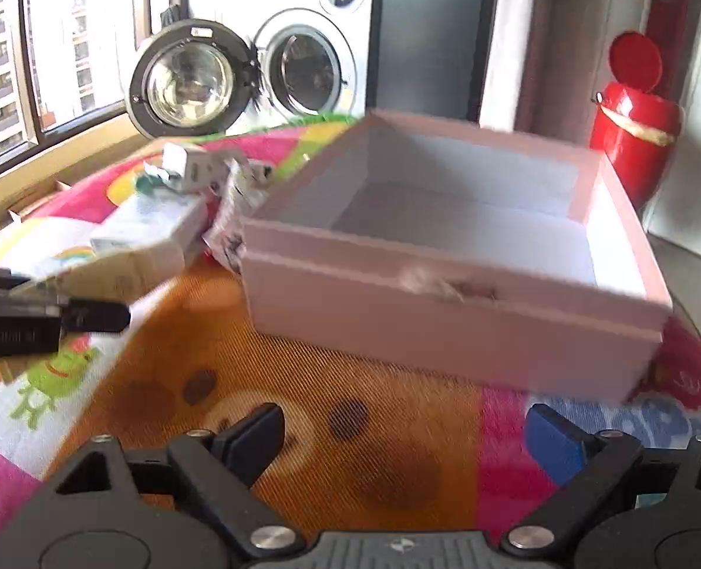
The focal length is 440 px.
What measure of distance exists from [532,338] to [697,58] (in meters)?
1.53

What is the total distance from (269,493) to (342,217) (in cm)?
21.0

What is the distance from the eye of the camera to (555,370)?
0.593 ft

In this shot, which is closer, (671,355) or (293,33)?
(671,355)

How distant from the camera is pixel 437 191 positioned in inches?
13.73

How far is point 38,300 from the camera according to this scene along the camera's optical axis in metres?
0.19

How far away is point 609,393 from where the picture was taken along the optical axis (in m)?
0.18

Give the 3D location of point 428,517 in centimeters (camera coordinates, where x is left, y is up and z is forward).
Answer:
(-2.9, -9.2, 15.3)

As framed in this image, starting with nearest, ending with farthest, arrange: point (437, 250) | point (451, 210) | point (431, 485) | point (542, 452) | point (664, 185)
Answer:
point (542, 452)
point (431, 485)
point (437, 250)
point (451, 210)
point (664, 185)

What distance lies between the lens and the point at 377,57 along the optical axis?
122.8 cm

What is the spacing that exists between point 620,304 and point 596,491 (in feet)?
0.38

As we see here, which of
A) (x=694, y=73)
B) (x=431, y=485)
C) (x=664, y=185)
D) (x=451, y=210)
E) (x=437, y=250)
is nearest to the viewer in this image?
(x=431, y=485)

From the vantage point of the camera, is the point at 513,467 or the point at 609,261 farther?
the point at 609,261

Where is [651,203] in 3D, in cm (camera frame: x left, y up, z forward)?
(-109.8, 31.9, 132.2)

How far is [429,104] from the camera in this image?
1.22 meters

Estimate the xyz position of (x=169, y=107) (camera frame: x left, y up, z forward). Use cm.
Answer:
(72.9, 69.8, 152.7)

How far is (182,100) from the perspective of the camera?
157.3 centimetres

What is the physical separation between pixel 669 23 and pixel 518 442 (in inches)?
65.97

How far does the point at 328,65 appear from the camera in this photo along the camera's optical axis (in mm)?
1394

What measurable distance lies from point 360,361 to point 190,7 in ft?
6.94

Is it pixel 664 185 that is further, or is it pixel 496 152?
pixel 664 185

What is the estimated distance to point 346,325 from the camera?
0.676 feet

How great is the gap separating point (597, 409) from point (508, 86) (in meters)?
1.10
